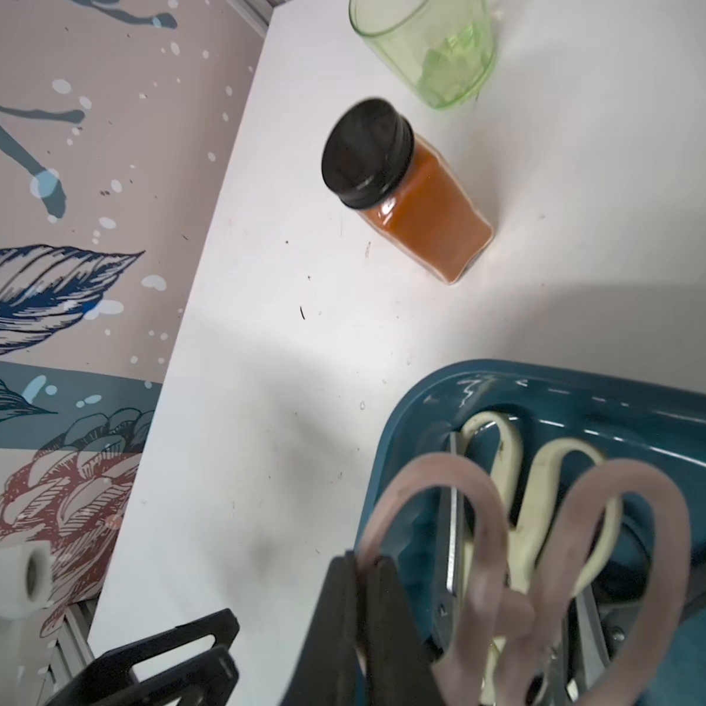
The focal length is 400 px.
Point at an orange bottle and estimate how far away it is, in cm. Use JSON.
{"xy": [388, 175], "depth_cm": 16.6}
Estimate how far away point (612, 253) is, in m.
0.20
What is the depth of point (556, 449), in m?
0.18
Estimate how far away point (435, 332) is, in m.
0.24
